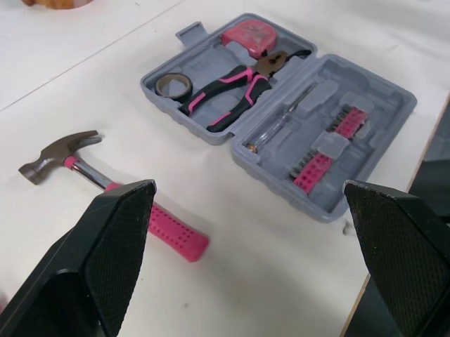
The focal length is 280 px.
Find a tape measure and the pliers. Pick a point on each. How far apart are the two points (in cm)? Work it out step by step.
Tape measure: pixel (246, 34), depth ≈ 35.6 cm
Pliers: pixel (240, 78), depth ≈ 31.7 cm
Difference across the image ≈ 7.1 cm
Depth difference = 35.6 - 31.7 = 3.9 cm
Total distance = √(difference across the image² + depth difference²) = √(7.1² + 3.9²) = 8.1 cm
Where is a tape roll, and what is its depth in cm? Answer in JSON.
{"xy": [174, 85], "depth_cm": 31.7}
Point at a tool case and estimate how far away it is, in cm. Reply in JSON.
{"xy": [382, 97], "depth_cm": 32.1}
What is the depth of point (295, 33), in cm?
39.4
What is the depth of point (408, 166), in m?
0.28
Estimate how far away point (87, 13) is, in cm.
40.0
